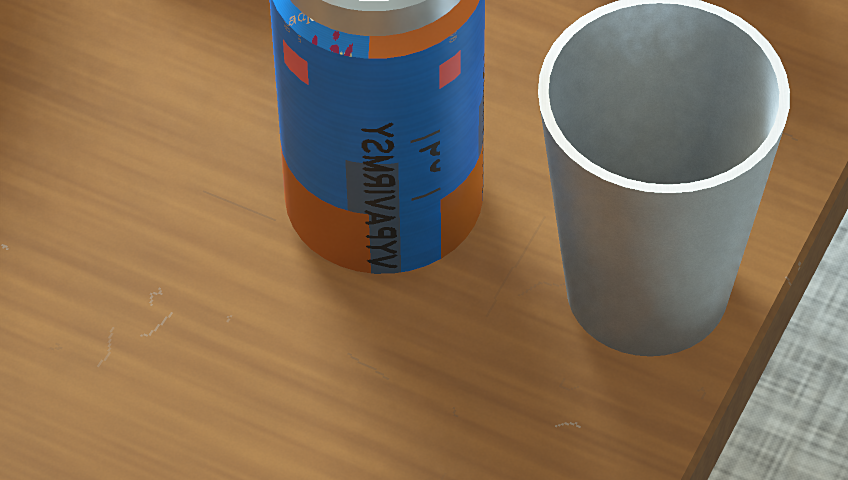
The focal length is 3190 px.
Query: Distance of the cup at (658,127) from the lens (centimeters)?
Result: 97.4 cm
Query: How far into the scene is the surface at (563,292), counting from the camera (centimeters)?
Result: 99.7 cm
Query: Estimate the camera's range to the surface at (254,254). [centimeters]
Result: 100.6 cm
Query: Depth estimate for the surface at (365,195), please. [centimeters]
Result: 96.1 cm
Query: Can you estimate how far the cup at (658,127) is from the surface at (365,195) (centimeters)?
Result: 9.3 cm
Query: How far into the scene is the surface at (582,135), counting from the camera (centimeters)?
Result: 96.3 cm
